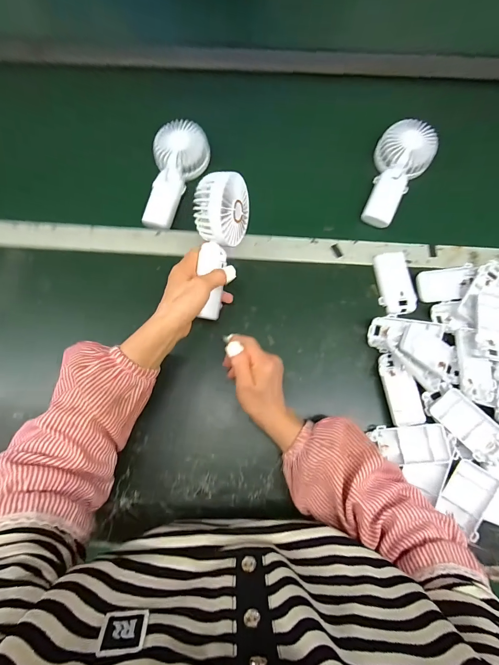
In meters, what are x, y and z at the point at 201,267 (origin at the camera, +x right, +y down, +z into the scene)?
(-0.059, -0.081, 0.383)

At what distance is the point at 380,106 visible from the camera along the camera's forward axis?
0.803m

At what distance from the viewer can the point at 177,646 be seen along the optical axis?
191mm

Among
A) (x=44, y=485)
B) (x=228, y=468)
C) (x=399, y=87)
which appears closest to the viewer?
(x=44, y=485)

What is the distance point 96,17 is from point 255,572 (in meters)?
1.447

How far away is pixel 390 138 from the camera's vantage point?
510 millimetres

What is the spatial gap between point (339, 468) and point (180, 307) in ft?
0.787

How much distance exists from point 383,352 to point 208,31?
4.325 ft

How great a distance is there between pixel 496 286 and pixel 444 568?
0.367 meters

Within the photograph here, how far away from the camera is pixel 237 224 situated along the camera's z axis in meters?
0.398

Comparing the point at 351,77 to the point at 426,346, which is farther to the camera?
the point at 351,77

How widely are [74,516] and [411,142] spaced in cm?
66.3

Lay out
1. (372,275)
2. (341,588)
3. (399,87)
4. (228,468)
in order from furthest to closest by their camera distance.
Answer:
(399,87) > (372,275) > (228,468) > (341,588)

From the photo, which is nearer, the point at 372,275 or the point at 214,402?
the point at 214,402

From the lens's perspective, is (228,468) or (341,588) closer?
(341,588)

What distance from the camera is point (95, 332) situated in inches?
18.45

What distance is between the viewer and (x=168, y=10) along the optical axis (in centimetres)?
103.1

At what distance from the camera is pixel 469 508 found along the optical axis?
36.7 centimetres

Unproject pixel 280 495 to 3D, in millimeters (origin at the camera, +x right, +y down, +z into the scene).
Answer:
(39, 205, 389)

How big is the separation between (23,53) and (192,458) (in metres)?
0.879

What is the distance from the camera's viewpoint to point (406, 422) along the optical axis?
0.406 m

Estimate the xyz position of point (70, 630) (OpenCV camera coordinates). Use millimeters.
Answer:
(-108, 181, 187)

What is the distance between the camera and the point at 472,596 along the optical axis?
0.789ft
